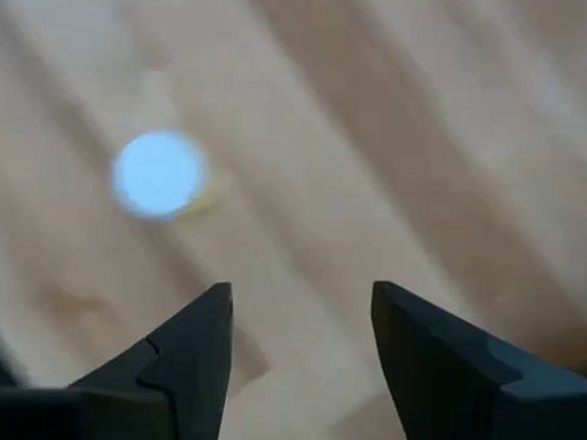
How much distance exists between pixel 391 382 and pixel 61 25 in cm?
20.8

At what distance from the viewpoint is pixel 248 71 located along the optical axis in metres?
0.202

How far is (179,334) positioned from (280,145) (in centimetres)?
14.1

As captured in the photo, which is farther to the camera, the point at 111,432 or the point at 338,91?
the point at 338,91

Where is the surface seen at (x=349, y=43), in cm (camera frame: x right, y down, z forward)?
(2.6, -8.4, 20.6)

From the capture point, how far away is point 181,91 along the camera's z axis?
0.200 m

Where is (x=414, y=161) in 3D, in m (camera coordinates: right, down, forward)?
(0.057, -0.028, 0.208)

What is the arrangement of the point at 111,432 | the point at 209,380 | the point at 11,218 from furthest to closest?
the point at 11,218
the point at 209,380
the point at 111,432

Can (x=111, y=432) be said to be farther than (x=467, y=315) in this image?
No

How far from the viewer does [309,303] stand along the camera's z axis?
20.5 cm

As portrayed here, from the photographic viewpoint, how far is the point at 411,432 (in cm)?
8.6

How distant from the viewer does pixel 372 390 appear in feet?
0.680

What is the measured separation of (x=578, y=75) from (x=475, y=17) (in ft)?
0.185

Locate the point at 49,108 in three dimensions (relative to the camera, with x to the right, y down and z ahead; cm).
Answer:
(-11.5, -5.3, 19.6)

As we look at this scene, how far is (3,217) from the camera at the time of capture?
19.4 centimetres

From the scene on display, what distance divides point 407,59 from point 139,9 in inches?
5.08

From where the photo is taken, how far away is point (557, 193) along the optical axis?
0.213 meters

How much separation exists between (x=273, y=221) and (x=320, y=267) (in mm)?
31

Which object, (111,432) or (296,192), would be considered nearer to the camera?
(111,432)

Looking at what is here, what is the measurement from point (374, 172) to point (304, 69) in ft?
0.193

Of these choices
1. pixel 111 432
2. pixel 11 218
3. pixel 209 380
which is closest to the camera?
pixel 111 432

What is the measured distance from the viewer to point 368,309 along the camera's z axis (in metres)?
0.207

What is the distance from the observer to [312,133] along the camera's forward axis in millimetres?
205
